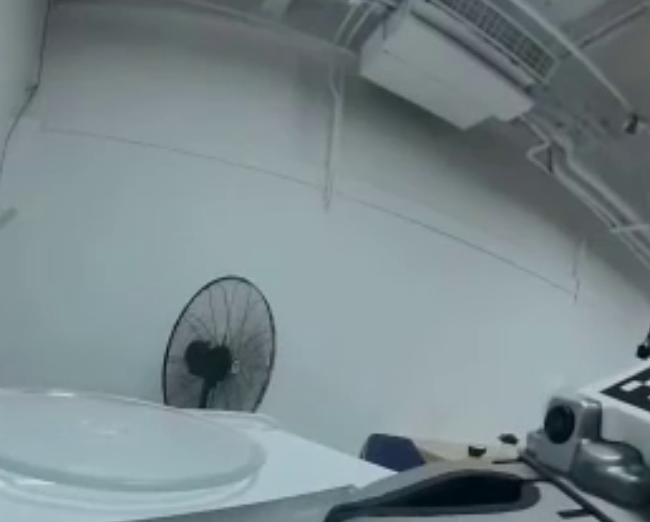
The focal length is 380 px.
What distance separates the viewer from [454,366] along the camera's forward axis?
99.14 inches

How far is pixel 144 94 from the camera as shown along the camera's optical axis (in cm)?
192.5

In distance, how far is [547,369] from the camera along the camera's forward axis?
9.777 ft

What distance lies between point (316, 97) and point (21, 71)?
164.2cm

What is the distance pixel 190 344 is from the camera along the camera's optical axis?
1574 mm

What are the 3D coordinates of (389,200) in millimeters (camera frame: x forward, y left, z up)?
(2500, -399, 376)

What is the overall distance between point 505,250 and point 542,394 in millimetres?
1171

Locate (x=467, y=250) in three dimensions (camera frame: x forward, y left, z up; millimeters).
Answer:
(2738, -978, 91)

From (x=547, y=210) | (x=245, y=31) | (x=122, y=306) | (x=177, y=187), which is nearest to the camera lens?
(x=122, y=306)

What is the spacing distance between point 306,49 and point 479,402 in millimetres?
2571

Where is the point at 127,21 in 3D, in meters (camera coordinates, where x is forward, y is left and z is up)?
(1.956, 1.021, 1.460)

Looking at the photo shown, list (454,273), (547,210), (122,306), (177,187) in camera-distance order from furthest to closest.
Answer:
(547,210) → (454,273) → (177,187) → (122,306)

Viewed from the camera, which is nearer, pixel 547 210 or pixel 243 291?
pixel 243 291

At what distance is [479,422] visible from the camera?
2.56m

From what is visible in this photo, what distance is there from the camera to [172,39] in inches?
80.98

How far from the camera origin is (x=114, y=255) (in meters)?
1.68

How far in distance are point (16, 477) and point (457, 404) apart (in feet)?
8.89

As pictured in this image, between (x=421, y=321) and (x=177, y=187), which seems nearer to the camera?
(x=177, y=187)

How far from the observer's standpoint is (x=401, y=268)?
2.45 metres

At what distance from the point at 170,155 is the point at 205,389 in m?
1.23

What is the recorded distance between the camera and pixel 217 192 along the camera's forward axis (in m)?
2.00

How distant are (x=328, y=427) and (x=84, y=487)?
2053 millimetres

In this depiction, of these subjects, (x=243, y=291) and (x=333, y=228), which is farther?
(x=333, y=228)
